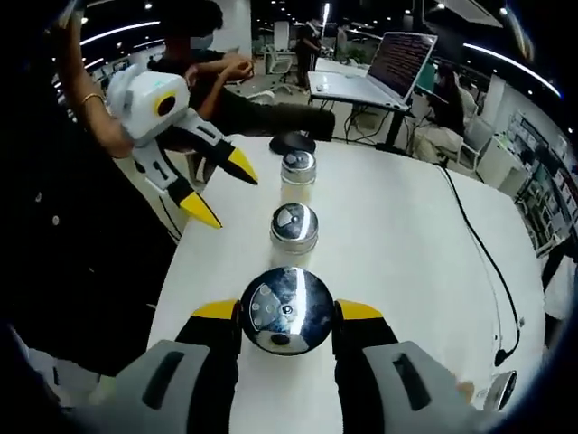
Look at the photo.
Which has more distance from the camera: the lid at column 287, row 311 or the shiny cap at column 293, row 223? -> shiny cap
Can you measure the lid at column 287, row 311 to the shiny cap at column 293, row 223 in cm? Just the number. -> 9.6
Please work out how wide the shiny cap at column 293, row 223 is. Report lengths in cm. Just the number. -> 4.5
